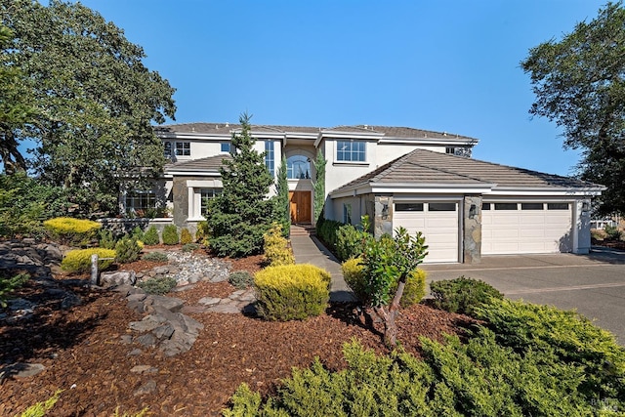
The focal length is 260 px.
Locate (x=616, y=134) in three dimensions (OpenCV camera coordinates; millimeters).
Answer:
(14727, -3593, 12617)

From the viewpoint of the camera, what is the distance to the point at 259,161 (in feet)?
37.3

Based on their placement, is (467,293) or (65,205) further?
(65,205)

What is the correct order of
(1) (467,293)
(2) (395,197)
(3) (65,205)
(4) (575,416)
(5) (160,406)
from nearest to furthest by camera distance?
(4) (575,416)
(5) (160,406)
(1) (467,293)
(2) (395,197)
(3) (65,205)

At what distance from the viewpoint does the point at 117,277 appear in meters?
7.01

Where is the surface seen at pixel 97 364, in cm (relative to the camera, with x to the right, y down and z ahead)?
(-264, 192, 320)

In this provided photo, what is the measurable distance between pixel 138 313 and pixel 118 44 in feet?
59.2

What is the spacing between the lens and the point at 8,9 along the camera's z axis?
11422 millimetres

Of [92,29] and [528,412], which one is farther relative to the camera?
[92,29]

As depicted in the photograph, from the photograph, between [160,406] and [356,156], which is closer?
[160,406]

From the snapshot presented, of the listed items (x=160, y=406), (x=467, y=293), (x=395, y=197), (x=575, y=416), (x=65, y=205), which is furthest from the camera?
(x=65, y=205)

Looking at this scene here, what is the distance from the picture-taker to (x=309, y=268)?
5305 mm

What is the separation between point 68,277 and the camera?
280 inches

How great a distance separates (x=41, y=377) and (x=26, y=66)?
558 inches

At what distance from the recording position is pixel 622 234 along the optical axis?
1653 centimetres

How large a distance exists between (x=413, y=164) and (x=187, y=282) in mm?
9560

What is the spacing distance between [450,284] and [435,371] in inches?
103

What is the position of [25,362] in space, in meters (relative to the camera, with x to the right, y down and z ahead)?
(-3.40, 1.83, 3.09)

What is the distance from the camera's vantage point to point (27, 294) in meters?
4.99

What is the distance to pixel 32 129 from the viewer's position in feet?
40.2

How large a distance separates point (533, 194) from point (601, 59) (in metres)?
7.08

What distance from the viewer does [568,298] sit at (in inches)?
243

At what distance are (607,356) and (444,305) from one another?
2.19 m
